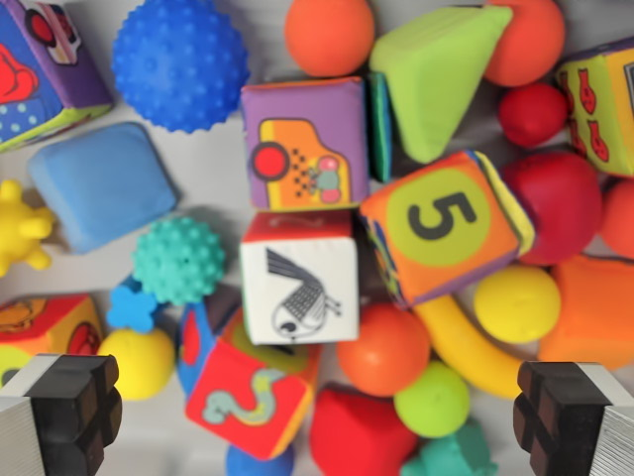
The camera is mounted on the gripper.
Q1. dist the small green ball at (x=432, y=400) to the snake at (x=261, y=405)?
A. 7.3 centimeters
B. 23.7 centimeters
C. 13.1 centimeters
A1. C.

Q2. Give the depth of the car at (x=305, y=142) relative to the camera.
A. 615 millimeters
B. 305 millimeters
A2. B.

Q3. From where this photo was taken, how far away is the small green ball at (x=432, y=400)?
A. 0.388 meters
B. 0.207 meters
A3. A.

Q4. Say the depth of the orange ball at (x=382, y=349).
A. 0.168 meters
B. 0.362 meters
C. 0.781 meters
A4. B.

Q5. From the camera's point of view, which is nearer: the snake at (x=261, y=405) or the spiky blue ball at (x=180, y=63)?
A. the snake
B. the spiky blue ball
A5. B.

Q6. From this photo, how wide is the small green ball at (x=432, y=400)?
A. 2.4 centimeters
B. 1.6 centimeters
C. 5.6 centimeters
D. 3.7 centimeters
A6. C.

